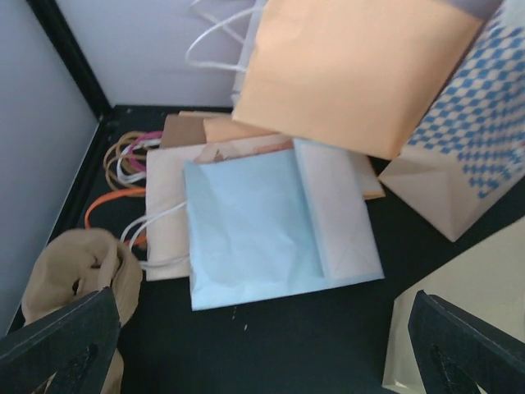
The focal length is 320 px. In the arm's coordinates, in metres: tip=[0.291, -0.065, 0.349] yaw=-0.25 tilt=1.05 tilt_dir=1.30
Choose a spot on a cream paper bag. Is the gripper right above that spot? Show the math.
Cream paper bag: at (347, 74)
Going straight down, the gripper lands at: (259, 390)
Offset right in the image ≈ 0.106 m
Offset up in the image ≈ 0.341 m
Image right, in the arm's axes = (cos(yaw), sin(yaw)) = (cos(-0.25), sin(-0.25)) = (0.969, -0.247)
Image up, in the arm's axes = (-sin(yaw), cos(yaw)) = (0.247, 0.969)
Move = offset right × image right + offset up × image up = 0.106 × (0.969, -0.247) + 0.341 × (0.247, 0.969) = (0.187, 0.304) m
Goal = tip + move = (0.291, -0.065) + (0.187, 0.304) = (0.478, 0.239) m
Distance to move = √(0.187² + 0.304²) = 0.357 m
Lined up (within 0.02 m)? 0.357 ≥ 0.02, so no
